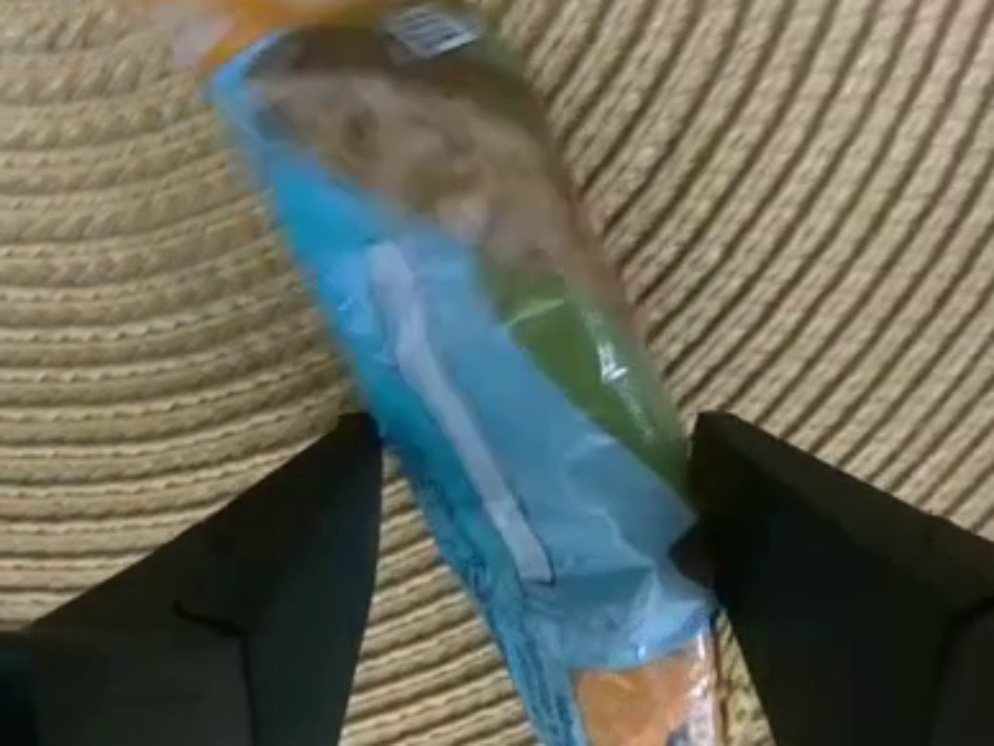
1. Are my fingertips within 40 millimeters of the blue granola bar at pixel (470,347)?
Yep.
